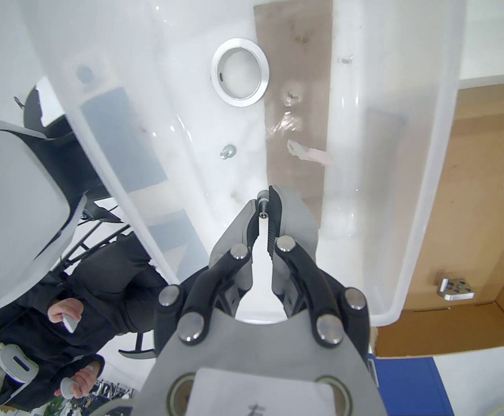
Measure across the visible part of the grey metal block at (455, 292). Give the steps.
True size ≈ 3.0 cm
Opposite edges: (455, 278), (455, 301)
Size in pixels = 301 - 278 = 23 px
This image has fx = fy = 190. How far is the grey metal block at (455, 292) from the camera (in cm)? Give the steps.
Distance = focal length * true size / size in pixels = 190 * 3.0 / 23 = 24.8 cm
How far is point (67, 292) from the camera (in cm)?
69.6
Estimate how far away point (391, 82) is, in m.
0.15
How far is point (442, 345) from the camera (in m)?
0.23
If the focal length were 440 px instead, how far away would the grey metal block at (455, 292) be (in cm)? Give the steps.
Distance = focal length * true size / size in pixels = 440 * 3.0 / 23 = 57.4 cm
